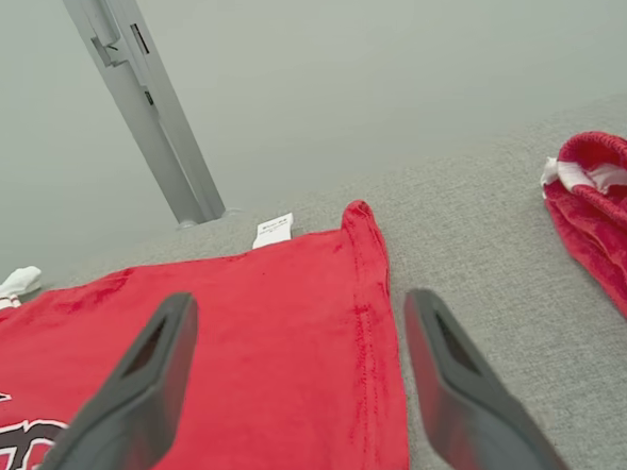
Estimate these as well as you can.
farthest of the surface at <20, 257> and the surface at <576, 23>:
surface at <20, 257>
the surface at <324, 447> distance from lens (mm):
202
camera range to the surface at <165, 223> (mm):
752
